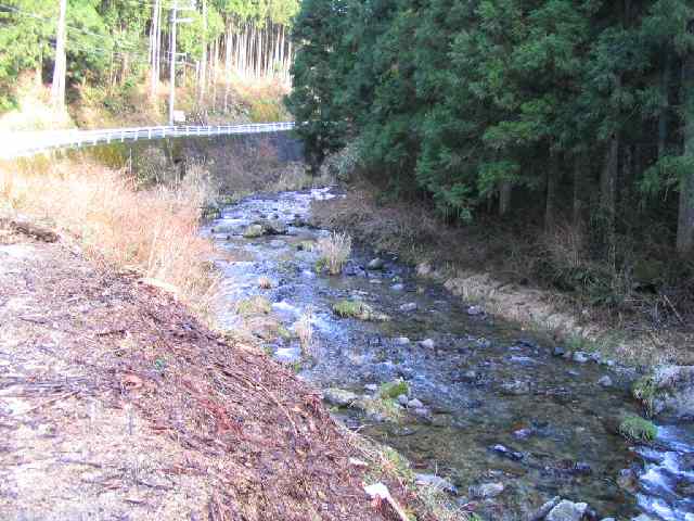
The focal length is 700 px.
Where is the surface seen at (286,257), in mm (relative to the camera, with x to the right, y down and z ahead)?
(-1554, -70, 18109)

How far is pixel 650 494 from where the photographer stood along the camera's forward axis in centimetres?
684

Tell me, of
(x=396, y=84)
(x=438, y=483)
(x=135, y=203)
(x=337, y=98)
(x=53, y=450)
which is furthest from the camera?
(x=337, y=98)

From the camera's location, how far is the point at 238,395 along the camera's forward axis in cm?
489

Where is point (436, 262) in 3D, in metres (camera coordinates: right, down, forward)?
(2.21, 0.04, 17.36)

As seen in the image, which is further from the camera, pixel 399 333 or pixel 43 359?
pixel 399 333

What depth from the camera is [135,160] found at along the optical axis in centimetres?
2692

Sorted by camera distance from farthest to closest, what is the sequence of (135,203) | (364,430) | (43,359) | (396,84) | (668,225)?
1. (396,84)
2. (668,225)
3. (135,203)
4. (364,430)
5. (43,359)

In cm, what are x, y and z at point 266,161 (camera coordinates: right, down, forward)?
(-439, -539, 3812)

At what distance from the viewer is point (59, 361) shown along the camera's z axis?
469 cm

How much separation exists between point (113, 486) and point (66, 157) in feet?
58.3

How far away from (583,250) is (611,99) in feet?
10.6

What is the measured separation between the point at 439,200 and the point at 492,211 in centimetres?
242

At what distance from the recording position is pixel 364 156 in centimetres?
2248

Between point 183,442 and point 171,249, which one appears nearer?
point 183,442

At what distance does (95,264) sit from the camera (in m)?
7.82

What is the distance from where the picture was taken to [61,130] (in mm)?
28547

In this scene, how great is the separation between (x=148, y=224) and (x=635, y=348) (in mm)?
7782

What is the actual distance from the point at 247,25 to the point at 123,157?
45.3m

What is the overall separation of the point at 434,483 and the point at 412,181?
16276mm

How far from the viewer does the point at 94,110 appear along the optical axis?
129 ft

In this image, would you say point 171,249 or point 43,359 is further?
point 171,249

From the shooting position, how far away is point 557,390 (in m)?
9.76
